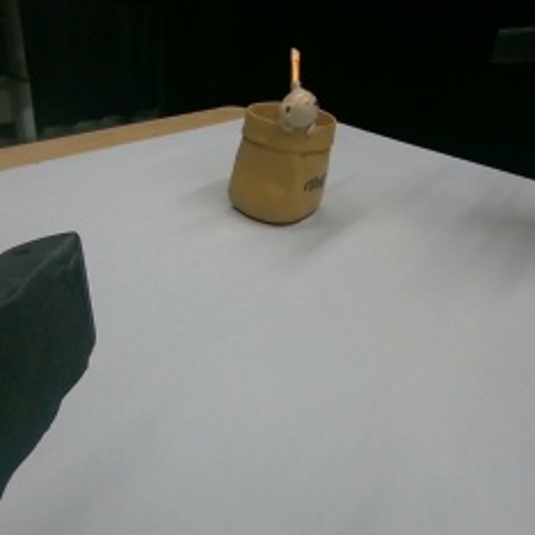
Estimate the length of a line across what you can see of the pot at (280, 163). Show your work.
True size: about 7.2 cm
Opposite edges: (235, 153), (324, 173)
Size in the image = sqrt((324 - 235)^2 + (173 - 153)^2) = 91 px
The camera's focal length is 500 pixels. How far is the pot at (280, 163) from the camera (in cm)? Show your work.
Depth = focal length * true size / size in the image = 500 * 7.2 / 91 = 39.6 cm
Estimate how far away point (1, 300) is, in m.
0.067
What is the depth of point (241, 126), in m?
0.629
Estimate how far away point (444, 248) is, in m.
0.407
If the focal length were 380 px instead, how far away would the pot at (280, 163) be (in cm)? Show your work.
Depth = focal length * true size / size in the image = 380 * 7.2 / 91 = 30.1 cm
